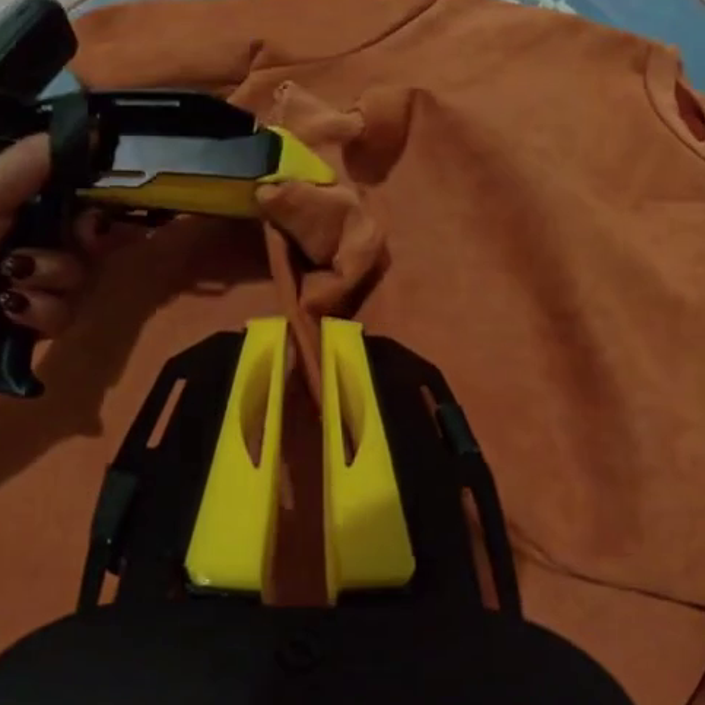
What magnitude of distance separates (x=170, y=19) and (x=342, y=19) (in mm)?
214

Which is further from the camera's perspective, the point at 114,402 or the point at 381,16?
the point at 381,16

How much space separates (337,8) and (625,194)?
358 millimetres

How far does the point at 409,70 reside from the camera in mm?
334

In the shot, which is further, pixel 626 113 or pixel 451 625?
pixel 626 113

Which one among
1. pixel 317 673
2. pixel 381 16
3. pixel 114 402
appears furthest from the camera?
pixel 381 16

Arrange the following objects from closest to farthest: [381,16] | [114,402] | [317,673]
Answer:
1. [317,673]
2. [114,402]
3. [381,16]

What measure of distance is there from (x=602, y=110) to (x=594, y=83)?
39 millimetres

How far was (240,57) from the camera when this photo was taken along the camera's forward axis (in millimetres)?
304

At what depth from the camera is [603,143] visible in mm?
288

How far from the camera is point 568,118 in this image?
0.983 feet

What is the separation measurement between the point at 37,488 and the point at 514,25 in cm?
61.2

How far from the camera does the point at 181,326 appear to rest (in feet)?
0.830

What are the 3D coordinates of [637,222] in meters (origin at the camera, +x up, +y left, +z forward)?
(0.091, -0.214, 0.259)

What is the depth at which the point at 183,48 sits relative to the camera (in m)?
0.310

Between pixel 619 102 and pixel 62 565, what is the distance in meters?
0.590

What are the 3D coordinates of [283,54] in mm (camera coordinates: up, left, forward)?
(277, 56, 320)

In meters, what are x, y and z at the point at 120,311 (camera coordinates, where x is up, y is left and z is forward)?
(0.029, 0.165, 0.262)

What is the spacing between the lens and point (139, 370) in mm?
249

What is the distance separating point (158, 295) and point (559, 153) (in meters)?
0.326

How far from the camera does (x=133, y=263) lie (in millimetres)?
270

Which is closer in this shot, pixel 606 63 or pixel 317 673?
pixel 317 673

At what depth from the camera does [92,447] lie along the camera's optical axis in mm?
237
